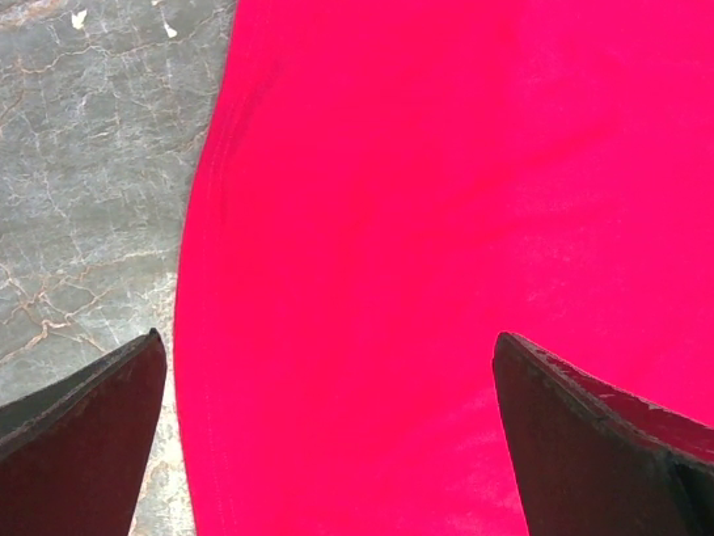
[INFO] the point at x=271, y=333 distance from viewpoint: 0.31 m.
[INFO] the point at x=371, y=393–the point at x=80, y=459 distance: 0.23 m.
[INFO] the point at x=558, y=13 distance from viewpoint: 0.33 m.
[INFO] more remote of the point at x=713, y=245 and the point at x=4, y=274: The point at x=713, y=245.
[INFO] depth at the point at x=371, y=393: 0.32 m.
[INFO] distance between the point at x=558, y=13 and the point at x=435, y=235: 0.15 m.
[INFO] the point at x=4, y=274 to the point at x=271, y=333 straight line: 0.14 m.
